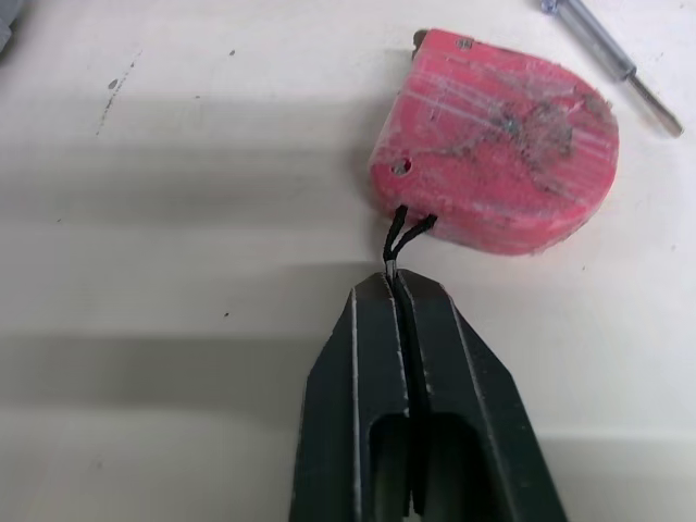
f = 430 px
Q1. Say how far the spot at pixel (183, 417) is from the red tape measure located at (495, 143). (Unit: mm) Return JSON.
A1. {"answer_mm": 96}

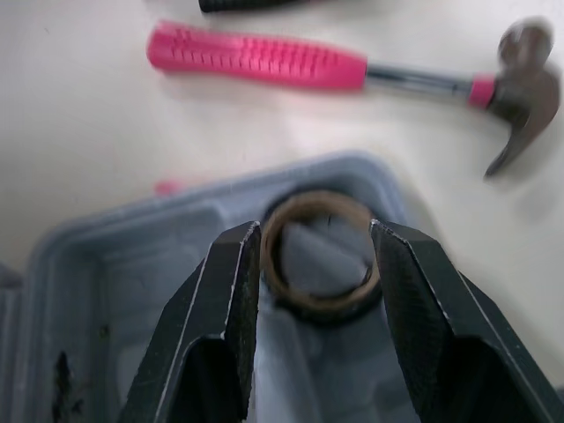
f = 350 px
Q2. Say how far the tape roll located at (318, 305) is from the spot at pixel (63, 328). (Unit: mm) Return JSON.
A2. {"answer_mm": 78}

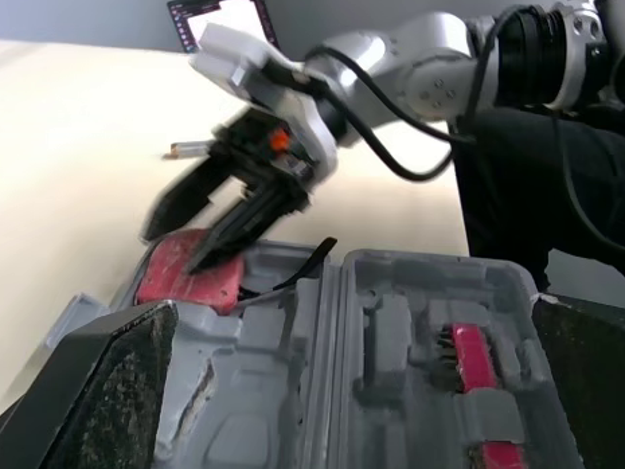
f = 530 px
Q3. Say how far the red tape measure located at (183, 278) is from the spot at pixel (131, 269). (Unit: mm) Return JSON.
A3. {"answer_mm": 68}

